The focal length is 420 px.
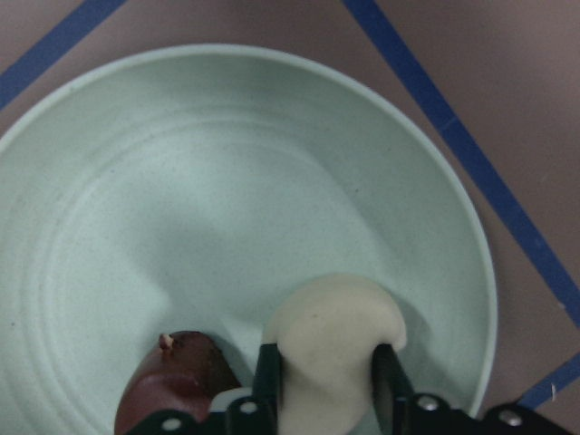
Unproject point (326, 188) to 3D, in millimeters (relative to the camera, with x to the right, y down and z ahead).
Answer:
(13, -11, 166)

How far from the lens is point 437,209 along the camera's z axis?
0.509 ft

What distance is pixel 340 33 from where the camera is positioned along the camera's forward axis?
0.531 feet

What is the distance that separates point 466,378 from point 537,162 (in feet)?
0.300

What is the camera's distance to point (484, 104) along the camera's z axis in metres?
0.168

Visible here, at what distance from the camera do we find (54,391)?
6.69 inches

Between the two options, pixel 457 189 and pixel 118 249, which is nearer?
pixel 457 189

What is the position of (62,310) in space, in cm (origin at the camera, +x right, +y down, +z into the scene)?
(-9.3, 3.8, 16.8)

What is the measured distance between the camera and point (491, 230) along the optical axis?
6.90 inches

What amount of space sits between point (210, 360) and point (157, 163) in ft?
0.255

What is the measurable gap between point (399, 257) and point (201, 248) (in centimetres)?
8.0

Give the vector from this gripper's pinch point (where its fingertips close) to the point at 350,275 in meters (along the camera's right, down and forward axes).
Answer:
(0.011, -0.035, 0.008)

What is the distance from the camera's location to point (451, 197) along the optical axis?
14.9 centimetres

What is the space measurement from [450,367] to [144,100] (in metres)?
0.154

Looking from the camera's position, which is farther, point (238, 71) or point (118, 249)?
point (118, 249)

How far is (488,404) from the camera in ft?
0.612

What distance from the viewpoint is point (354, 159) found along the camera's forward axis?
0.161 m

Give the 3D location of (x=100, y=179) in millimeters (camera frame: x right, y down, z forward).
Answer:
(-74, -14, 161)

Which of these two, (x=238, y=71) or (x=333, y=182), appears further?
(x=333, y=182)

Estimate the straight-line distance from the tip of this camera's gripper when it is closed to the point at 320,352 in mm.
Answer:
18

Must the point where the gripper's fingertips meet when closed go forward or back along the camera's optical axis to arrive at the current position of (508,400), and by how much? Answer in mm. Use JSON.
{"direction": "forward", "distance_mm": 26}

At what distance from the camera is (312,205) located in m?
0.168

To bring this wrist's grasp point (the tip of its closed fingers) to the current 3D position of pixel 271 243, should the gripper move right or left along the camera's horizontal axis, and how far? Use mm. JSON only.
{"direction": "left", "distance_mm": 21}

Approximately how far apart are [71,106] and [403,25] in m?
0.125

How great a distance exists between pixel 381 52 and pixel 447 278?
9.2 cm
